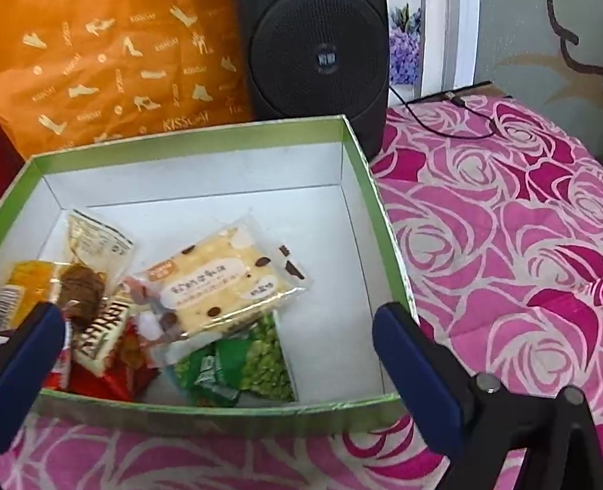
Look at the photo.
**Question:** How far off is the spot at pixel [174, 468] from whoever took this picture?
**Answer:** 0.165 meters

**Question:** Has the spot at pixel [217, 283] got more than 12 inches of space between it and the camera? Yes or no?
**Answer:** no

